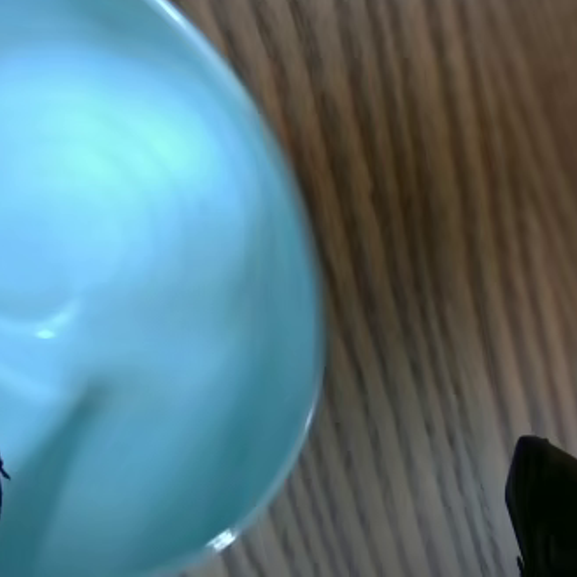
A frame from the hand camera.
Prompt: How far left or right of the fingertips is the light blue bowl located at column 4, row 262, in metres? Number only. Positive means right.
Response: -0.061

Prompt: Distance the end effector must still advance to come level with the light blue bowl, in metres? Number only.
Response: 0.054

